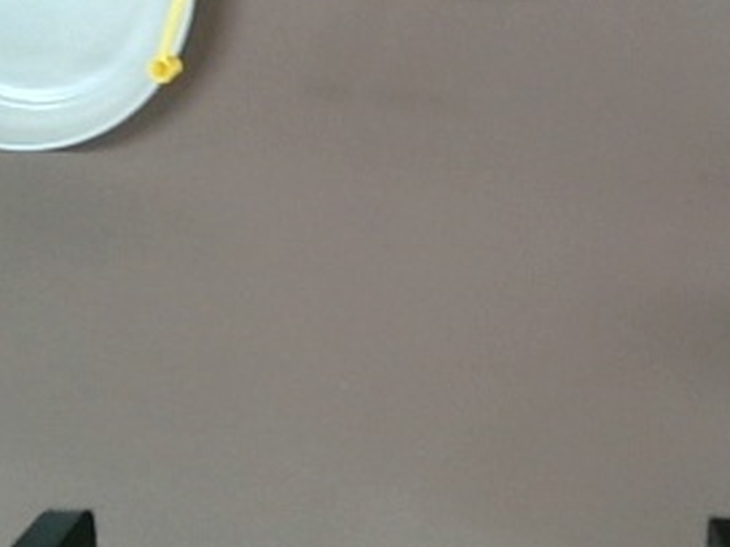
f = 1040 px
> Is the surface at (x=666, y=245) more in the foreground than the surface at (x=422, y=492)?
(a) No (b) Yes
b
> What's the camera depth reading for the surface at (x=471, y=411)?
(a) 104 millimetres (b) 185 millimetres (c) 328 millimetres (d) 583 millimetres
d
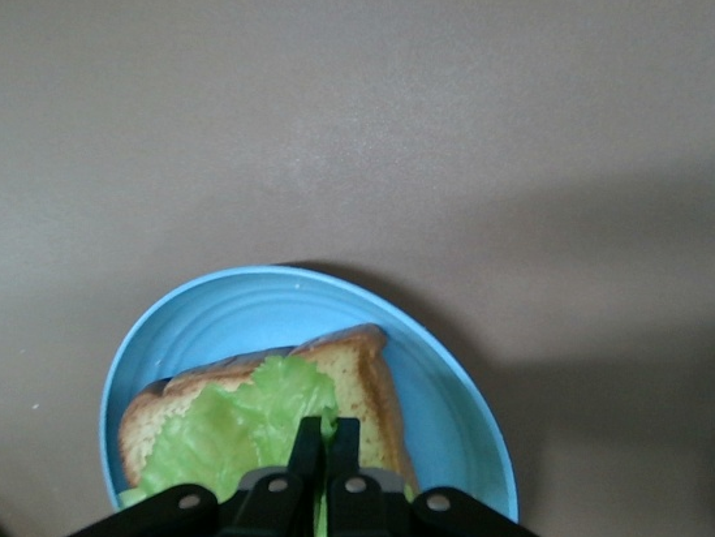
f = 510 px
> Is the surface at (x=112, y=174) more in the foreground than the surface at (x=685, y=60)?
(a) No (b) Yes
a
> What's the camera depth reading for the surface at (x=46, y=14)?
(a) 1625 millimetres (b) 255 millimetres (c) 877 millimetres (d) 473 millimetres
b
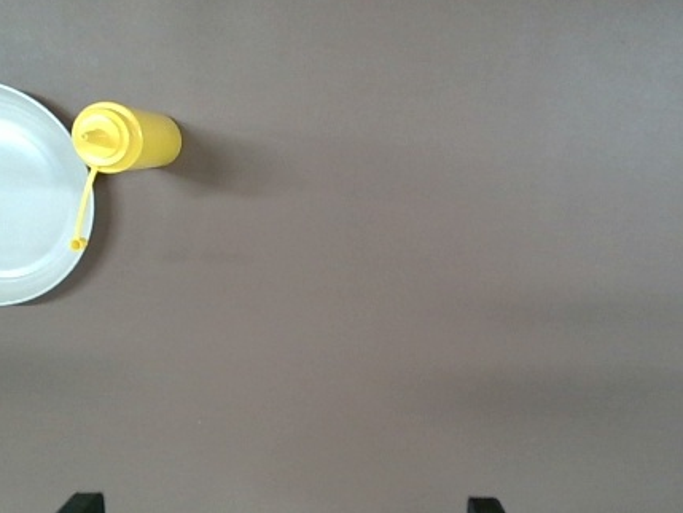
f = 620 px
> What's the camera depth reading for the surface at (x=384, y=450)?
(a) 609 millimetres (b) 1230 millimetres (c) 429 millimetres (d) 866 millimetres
a
